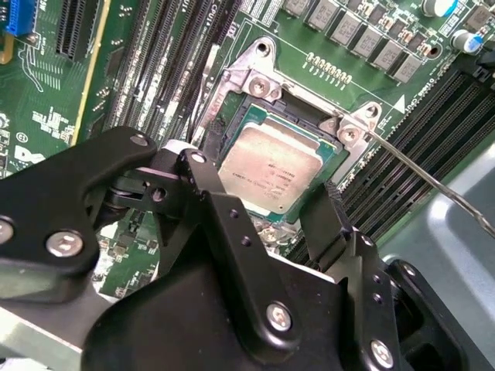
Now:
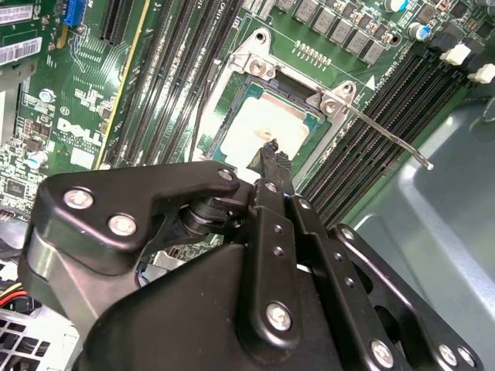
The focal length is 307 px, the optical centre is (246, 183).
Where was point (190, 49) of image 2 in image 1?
[173, 64]
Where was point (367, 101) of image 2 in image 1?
[395, 126]
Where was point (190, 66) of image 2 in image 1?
[174, 85]
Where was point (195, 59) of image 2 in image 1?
[180, 75]
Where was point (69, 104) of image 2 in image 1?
[27, 130]
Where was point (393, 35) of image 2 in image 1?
[432, 45]
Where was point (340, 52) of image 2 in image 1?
[363, 67]
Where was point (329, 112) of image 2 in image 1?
[347, 140]
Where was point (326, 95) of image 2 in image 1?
[344, 120]
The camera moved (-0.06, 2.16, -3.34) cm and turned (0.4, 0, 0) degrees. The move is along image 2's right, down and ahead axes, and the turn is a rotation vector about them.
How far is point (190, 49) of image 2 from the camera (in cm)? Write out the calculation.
In image 1: (173, 64)
Lens distortion: small
Without the rotation = (173, 64) rotated by (-0.4, 0, 0) degrees = (173, 66)
Parallax in x = 173 − 190 = -17 px
Pixels from centre = 173 − 246 = -73 px
Depth = (focal length × move right − pixels from centre × move ahead) ÷ parallax = (307 × (-0.06) − (-73) × (-3.34)) ÷ (-17) = (-18.42 − 243.82) ÷ (-17) = -262.24 ÷ (-17) = 15.4 cm
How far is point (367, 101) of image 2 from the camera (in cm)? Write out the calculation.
In image 1: (395, 126)
Lens distortion: small
Without the rotation = (395, 126) rotated by (-0.4, 0, 0) degrees = (395, 128)
Parallax in x = 395 − 367 = 28 px
Pixels from centre = 395 − 246 = 149 px
Depth = (focal length × move right − pixels from centre × move ahead) ÷ parallax = (307 × (-0.06) − 149 × (-3.34)) ÷ 28 = (-18.42 − (-497.66)) ÷ 28 = 479.24 ÷ 28 = 17.1 cm
